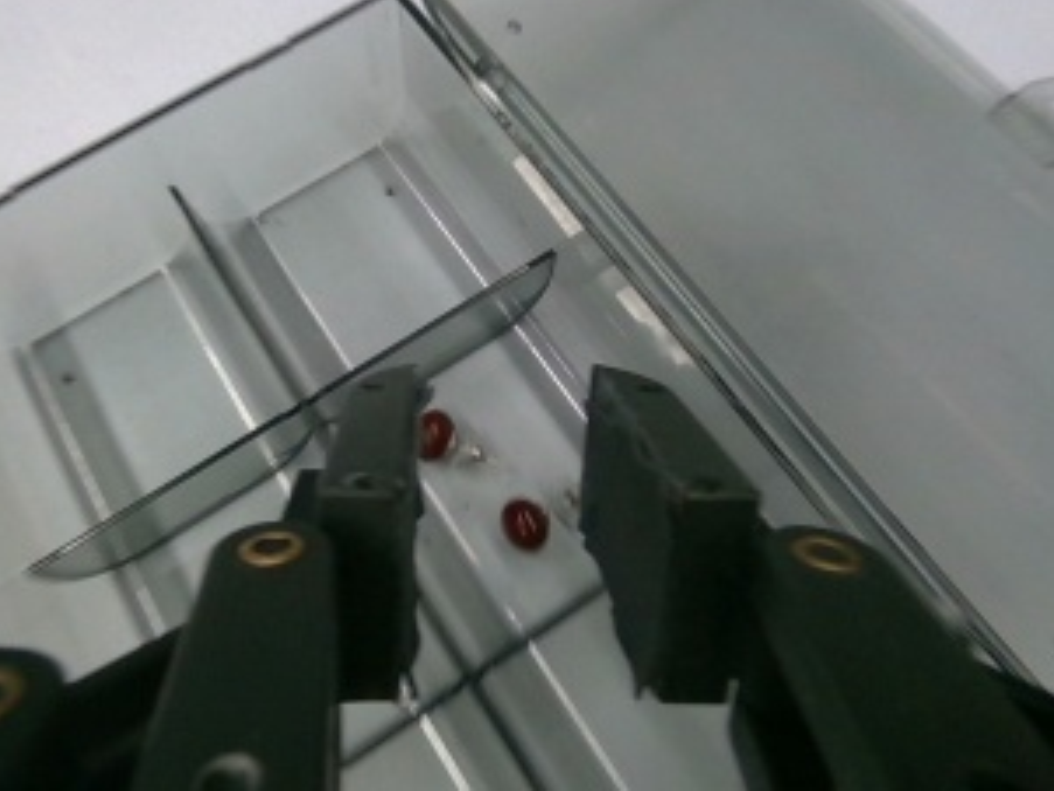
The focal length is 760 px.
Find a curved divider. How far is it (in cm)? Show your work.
Position in the image: (299, 432)
Opposite edges: (54, 579), (551, 278)
Size in the image = sqrt((551 - 54)**2 + (579 - 278)**2) = 581 px
Physical size ~ 11.9 cm
Distance from the camera = focal length * physical size / size in the image = 760 * 11.9 / 581 = 15.6 cm
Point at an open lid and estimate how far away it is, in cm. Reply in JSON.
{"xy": [807, 215], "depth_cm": 18.2}
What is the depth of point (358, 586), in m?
0.073
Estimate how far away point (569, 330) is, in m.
0.172
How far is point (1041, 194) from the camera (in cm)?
17.8
